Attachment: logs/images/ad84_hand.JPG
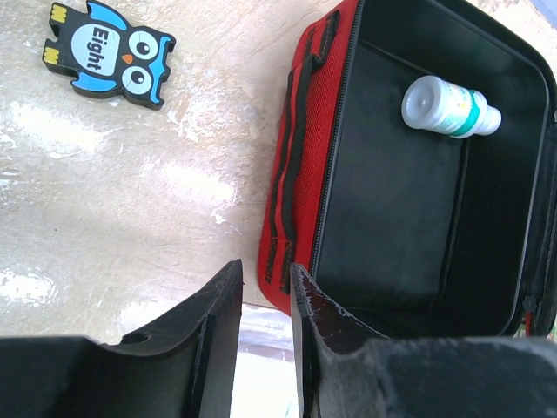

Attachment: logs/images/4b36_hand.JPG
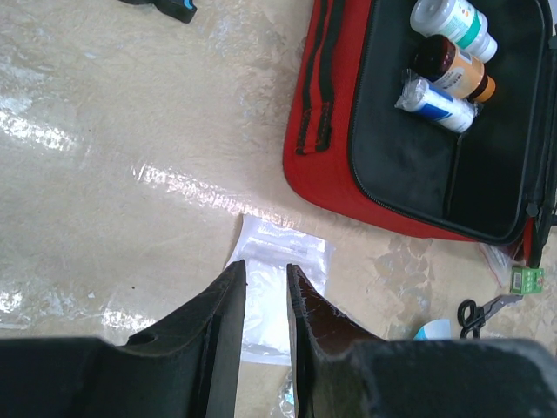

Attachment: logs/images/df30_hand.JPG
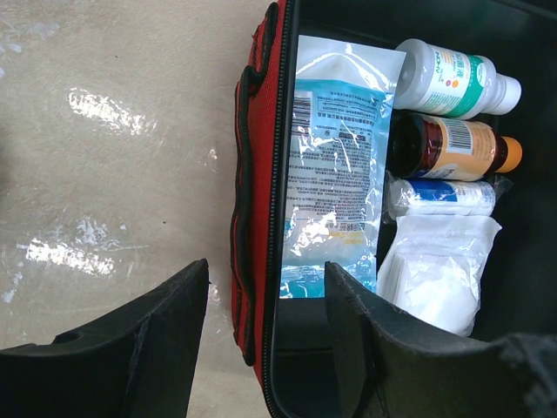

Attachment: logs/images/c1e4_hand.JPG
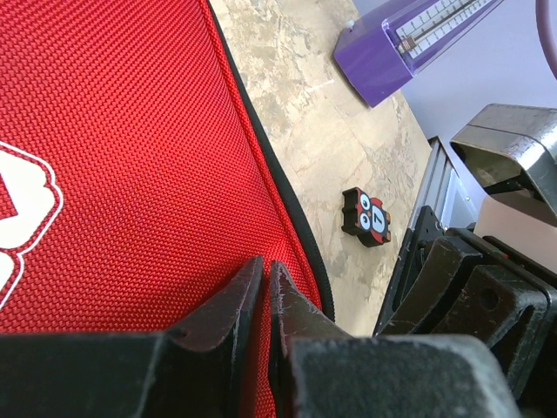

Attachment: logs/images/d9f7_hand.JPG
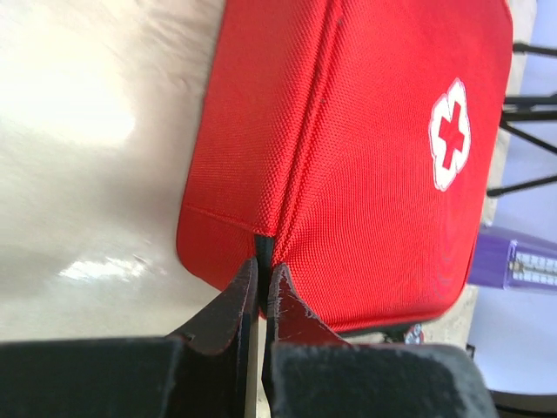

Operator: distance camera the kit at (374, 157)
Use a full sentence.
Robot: Seen from the camera, the kit at (374, 157) lies at a depth of 17.2 cm.
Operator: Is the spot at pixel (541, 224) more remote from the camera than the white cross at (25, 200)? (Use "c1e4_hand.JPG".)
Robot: Yes.
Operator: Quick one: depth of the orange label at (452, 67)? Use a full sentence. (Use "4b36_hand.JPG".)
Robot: The camera is separated from the orange label at (452, 67) by 31.7 cm.
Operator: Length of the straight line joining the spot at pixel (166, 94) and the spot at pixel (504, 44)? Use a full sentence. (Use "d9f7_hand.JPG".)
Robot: Taking depth into account, the spot at pixel (166, 94) and the spot at pixel (504, 44) are 25.9 cm apart.
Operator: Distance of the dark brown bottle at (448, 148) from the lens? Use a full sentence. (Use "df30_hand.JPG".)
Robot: In camera coordinates, the dark brown bottle at (448, 148) has a depth of 22.4 cm.
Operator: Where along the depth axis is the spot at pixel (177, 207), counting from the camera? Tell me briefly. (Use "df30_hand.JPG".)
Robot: The spot at pixel (177, 207) sits 22.5 cm from the camera.
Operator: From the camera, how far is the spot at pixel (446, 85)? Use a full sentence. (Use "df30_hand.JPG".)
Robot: The camera depth at the spot at pixel (446, 85) is 22.2 cm.
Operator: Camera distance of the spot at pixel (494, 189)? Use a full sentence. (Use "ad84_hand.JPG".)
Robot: Measured from the camera, the spot at pixel (494, 189) is 33.0 cm away.
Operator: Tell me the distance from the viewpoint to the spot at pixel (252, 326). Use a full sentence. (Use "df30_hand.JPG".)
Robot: The camera is separated from the spot at pixel (252, 326) by 18.2 cm.
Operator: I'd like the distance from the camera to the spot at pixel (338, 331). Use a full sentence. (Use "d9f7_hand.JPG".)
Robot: The range from the camera to the spot at pixel (338, 331) is 18.0 cm.
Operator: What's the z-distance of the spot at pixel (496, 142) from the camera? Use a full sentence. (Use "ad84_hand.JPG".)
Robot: The camera sees the spot at pixel (496, 142) at a depth of 33.5 cm.
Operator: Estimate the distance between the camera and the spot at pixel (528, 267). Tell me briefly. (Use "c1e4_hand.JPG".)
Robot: The spot at pixel (528, 267) sits 13.3 cm from the camera.
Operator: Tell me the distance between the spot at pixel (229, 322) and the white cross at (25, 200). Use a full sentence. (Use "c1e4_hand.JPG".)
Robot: As the crow flies, the spot at pixel (229, 322) to the white cross at (25, 200) is 6.4 cm.
